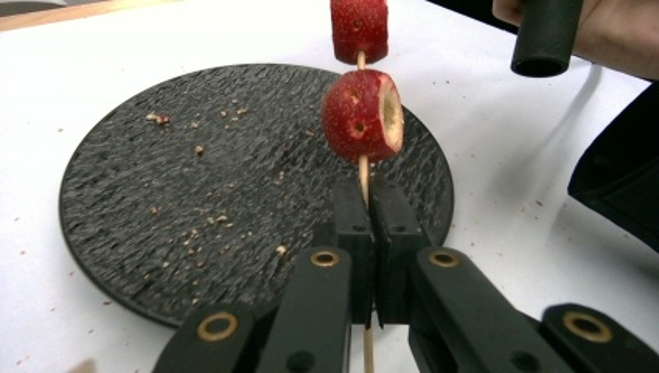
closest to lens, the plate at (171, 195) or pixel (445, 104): plate at (171, 195)
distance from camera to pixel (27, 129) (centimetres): 21.8
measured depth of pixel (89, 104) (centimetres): 24.2
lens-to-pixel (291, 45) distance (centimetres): 34.2
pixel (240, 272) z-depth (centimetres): 14.9
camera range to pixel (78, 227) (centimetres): 14.8
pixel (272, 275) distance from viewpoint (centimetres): 15.0
